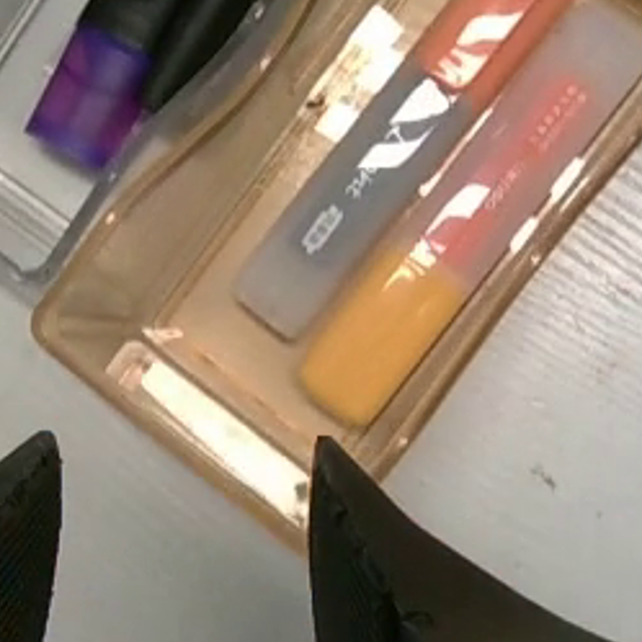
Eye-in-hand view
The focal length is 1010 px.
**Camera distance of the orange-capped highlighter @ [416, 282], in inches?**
9.7 inches.

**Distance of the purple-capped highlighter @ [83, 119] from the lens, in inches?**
10.4 inches.

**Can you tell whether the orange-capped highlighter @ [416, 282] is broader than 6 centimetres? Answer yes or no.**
No.

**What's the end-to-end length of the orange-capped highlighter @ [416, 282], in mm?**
122 millimetres.

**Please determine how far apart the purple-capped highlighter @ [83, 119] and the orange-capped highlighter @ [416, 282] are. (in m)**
0.096 metres.

